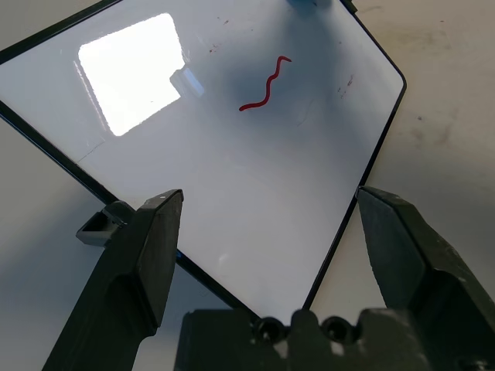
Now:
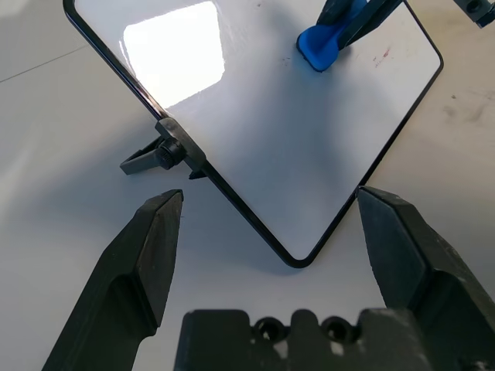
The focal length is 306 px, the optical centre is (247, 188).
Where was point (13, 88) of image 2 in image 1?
out of view
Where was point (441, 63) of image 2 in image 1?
[404, 84]
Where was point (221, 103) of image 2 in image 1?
[179, 169]
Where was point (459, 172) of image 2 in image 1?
[436, 197]
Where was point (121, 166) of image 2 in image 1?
[77, 236]
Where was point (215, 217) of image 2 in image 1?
[188, 282]
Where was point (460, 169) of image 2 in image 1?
[437, 194]
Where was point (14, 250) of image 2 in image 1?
out of view
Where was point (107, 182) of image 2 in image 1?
[62, 255]
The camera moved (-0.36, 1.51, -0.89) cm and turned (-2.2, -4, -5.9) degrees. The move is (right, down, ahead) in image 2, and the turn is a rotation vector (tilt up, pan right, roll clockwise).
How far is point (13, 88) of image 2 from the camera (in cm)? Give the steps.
In image 1: out of view, so can't triangulate
Depth ~ 13.3 cm
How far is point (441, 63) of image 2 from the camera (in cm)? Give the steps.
In image 1: (404, 84)
Lens distortion: small
With the camera's turn undone = (404, 84) rotated by (2.2, 4, 5.9) degrees = (446, 85)
Parallax in y = 85 - 63 = 22 px
Pixels from centre = 85 - 188 = -103 px
Depth = (focal length * move down - pixels from centre * move ahead) / parallax = (306 * 1.51 - (-103) * (-0.89)) / 22 = (462.06 - 91.67) / 22 = 370.39 / 22 = 16.8 cm
